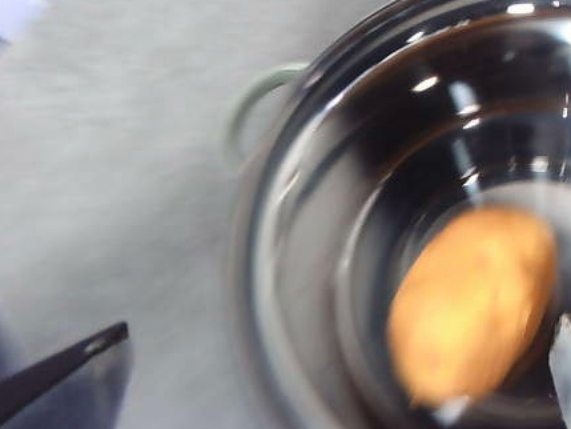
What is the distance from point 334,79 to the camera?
28.0cm

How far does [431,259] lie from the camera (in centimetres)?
25.9

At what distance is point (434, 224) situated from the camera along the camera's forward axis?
32.2 centimetres

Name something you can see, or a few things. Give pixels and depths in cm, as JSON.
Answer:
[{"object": "orange-brown potato", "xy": [474, 301], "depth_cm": 24.2}]

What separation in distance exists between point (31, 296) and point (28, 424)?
1.377 ft

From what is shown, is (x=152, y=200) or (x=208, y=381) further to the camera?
(x=152, y=200)

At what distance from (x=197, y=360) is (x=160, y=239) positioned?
0.099m

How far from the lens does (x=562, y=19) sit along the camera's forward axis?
0.250 meters

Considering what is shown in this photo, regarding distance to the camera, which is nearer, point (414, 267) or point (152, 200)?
point (414, 267)

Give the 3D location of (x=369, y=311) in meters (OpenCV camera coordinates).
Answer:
(0.042, 0.049, 0.300)

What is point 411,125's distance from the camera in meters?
0.302

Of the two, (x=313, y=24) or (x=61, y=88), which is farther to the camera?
(x=61, y=88)

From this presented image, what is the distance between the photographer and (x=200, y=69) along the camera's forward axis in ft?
1.649

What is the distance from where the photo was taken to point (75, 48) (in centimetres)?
57.6

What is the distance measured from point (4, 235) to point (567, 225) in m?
0.436

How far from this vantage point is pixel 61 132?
541 mm

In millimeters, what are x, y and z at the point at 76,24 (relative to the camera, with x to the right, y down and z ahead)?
(-194, -178, 589)

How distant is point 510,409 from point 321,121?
0.168m
